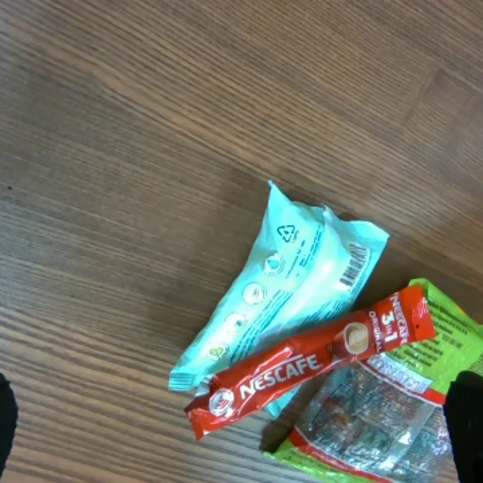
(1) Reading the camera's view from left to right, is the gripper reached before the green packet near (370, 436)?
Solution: Yes
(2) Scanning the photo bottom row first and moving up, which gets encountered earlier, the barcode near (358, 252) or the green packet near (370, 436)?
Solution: The green packet
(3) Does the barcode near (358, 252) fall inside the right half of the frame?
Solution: Yes
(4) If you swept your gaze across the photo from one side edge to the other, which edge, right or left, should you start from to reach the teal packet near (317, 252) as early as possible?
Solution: Right
